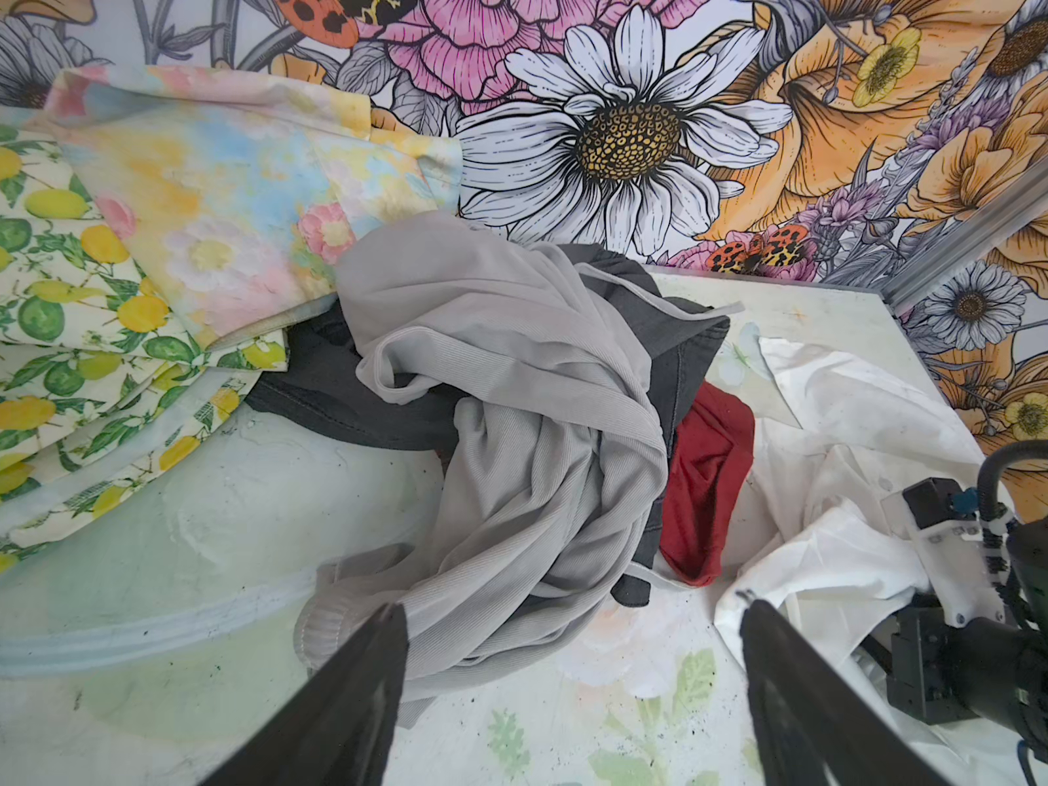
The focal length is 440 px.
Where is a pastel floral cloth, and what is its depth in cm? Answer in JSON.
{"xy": [245, 170], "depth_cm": 30.7}
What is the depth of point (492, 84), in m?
0.37
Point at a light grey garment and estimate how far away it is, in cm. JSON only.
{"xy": [477, 312], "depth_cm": 23.6}
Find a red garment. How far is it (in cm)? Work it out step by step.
Position in the image: (712, 456)
Opposite edges: (688, 583), (724, 392)
Apparent span = sqrt((724 - 688)^2 + (583 - 392)^2) = 194 px
Physical span ≈ 16.8 cm
Depth = focal length * physical span / apparent span = 440 * 16.8 / 194 = 38.1 cm
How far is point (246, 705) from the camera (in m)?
0.25
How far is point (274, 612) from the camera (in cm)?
27.2
